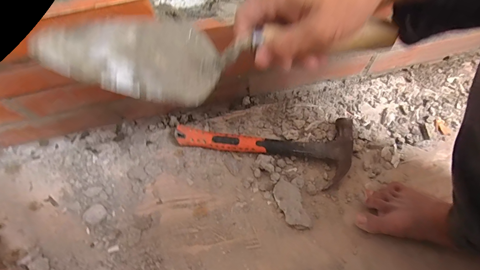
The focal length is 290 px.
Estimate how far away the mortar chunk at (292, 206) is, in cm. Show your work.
Edges: (280, 179), (305, 228)
Actual span ≈ 9.2 cm
Span in the image = √((305 - 280)² + (228 - 179)²) = 55 px
Distance from the camera = focal length × actual span / span in the image = 290 × 9.2 / 55 = 48.5 cm
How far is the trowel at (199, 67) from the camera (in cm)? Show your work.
Edges: (28, 48), (391, 45)
Actual span ≈ 34.1 cm
Span in the image = √((391 - 28)² + (48 - 45)²) = 363 px
Distance from the camera = focal length × actual span / span in the image = 290 × 34.1 / 363 = 27.2 cm
